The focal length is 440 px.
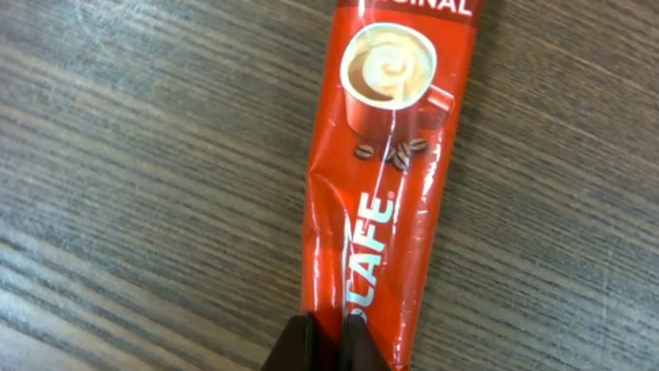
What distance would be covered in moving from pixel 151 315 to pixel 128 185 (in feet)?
0.102

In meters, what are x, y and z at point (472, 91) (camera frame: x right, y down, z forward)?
(0.033, -0.022, 0.102)

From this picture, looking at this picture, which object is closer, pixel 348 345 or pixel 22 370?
pixel 348 345

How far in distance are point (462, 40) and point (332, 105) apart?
29mm

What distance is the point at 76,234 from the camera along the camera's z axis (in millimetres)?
103

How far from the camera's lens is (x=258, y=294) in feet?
0.341

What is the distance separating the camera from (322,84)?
0.094 meters

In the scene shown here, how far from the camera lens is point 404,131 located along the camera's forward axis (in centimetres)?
8.8

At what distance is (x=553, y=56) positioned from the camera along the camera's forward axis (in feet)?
0.332

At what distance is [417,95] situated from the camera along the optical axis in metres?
0.088

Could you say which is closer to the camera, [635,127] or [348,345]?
[348,345]

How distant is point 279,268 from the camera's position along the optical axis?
0.340 ft

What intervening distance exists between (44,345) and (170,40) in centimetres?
7.8

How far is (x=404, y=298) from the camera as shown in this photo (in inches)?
3.64

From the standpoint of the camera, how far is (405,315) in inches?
3.67

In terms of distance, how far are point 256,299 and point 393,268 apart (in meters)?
0.034

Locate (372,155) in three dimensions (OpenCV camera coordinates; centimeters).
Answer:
(0.9, -0.6, 8.9)

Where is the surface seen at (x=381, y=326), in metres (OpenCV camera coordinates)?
(0.011, 0.029, 0.092)

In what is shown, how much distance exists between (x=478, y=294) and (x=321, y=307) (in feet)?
0.127

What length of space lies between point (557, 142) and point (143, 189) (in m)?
0.097
